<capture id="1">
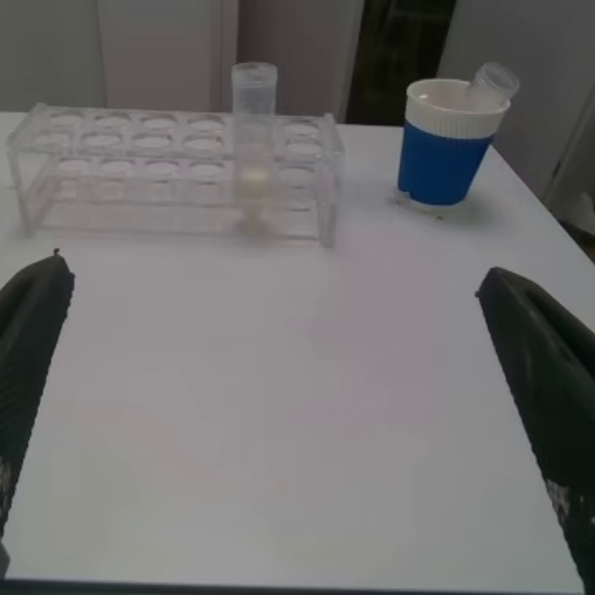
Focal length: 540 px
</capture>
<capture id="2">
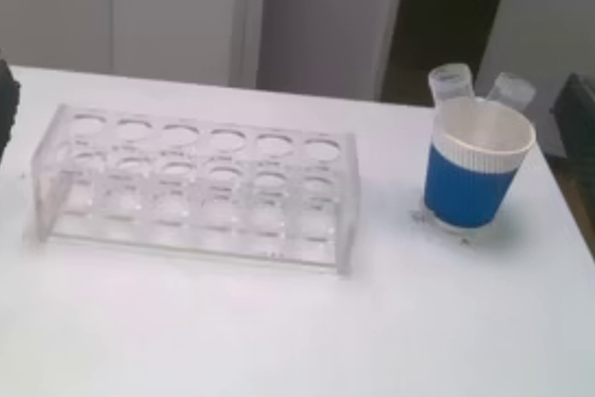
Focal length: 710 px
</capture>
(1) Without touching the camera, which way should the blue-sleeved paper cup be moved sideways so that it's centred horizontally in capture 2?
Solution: Left
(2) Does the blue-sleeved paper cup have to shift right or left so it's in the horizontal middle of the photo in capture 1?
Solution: Left
